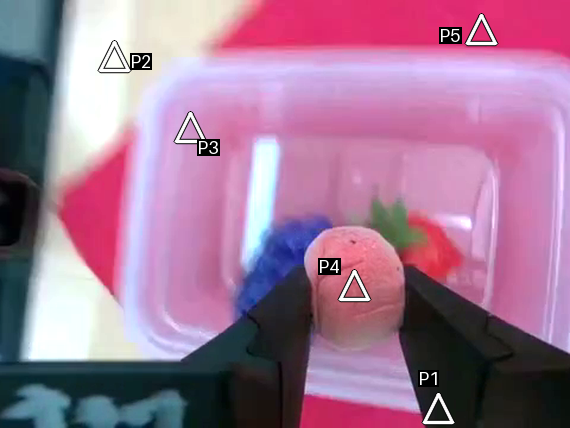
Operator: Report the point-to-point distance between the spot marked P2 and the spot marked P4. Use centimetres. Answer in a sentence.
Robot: The actual distance between the spot marked P2 and the spot marked P4 is close to 21.6 centimetres.
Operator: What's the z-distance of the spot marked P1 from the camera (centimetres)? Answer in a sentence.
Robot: The camera is separated from the spot marked P1 by 7.3 centimetres.
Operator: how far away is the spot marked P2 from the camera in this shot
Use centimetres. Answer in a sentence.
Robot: The estimated depth of the spot marked P2 from the camera is 23.4 centimetres.
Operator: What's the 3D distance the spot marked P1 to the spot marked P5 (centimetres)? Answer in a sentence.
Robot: The real-world distance between the spot marked P1 and the spot marked P5 is approximately 17.4 centimetres.
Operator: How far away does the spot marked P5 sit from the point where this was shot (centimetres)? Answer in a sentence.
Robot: Relative to the camera, the spot marked P5 sits at a depth of 17.5 centimetres.
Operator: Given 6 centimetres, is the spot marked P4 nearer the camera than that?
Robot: No.
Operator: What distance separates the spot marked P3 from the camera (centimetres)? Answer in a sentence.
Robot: In this image, the depth of the spot marked P3 is roughly 17.7 centimetres.
